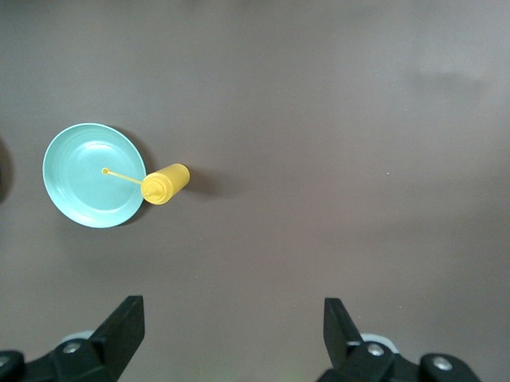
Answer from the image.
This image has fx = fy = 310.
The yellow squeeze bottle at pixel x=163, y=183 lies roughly 31.8 centimeters from the fingertips.
